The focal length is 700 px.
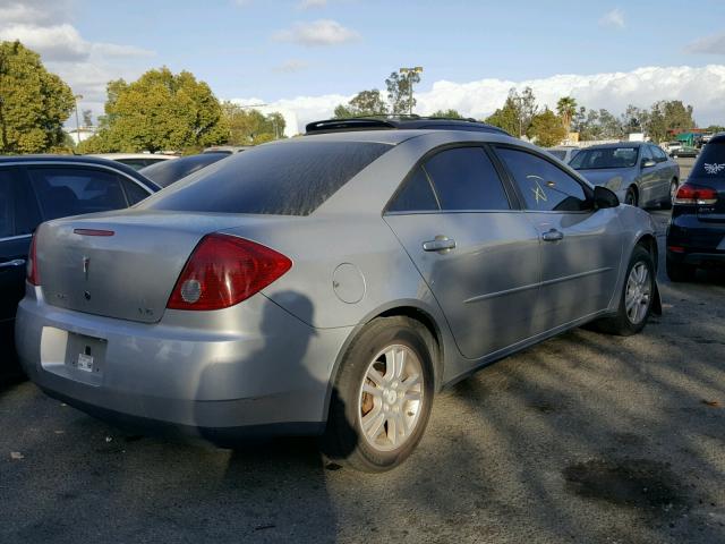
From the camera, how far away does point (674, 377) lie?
4.59 m

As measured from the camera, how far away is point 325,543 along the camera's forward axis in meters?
2.73

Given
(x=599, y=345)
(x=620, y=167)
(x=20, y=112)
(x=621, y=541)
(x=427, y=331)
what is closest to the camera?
(x=621, y=541)

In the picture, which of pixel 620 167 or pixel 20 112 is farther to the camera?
pixel 20 112

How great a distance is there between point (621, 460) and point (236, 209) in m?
2.21

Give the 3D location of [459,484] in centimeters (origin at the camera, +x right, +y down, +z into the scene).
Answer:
(44, 97, 320)

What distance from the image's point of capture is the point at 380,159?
354 cm

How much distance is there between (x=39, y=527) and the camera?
2.88 metres

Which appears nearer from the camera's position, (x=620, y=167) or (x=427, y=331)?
(x=427, y=331)

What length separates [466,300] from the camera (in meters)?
3.66

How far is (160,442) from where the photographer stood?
372cm

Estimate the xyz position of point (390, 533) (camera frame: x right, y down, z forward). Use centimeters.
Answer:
(11, 104, 280)

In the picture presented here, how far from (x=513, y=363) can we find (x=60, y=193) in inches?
133

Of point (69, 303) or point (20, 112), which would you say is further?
point (20, 112)

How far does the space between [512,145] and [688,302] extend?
3.43 meters

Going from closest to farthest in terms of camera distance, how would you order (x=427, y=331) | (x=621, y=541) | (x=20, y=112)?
(x=621, y=541)
(x=427, y=331)
(x=20, y=112)

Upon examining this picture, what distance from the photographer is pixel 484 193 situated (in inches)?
159

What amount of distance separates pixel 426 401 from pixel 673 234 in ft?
15.7

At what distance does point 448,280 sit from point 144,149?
60547 millimetres

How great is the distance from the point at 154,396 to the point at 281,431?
1.75ft

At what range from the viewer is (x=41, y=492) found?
319 centimetres

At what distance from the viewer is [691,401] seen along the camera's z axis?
13.7ft

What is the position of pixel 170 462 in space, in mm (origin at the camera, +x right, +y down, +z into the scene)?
(-953, 948, 3479)
